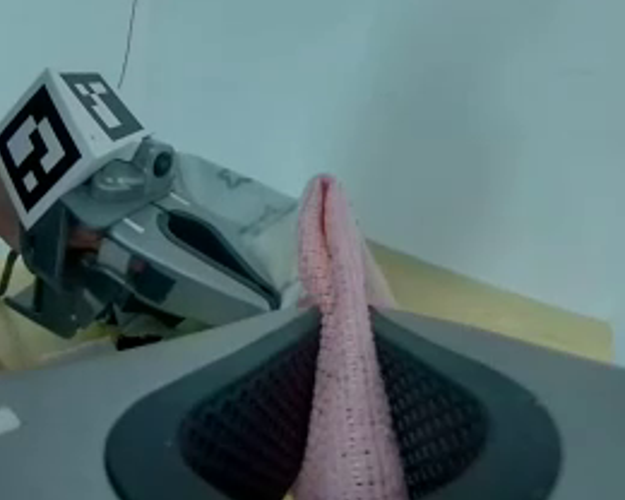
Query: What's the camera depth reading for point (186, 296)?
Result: 0.20 m
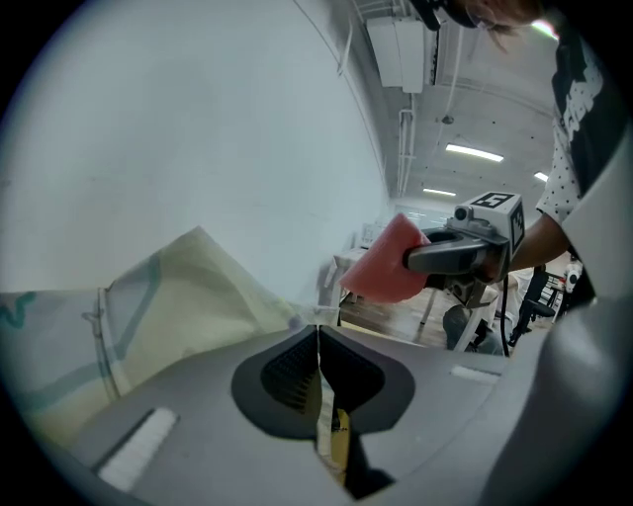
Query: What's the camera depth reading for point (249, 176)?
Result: 0.40 m
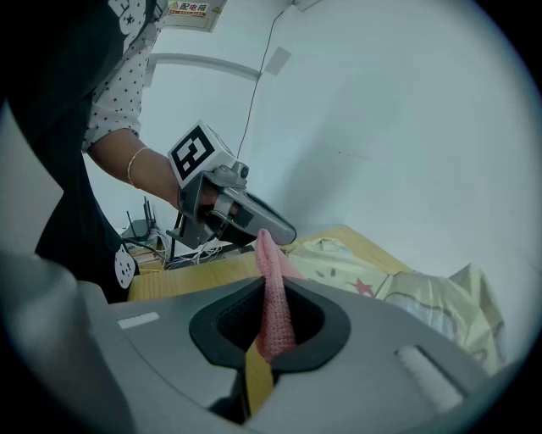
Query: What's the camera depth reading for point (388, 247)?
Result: 0.32 m
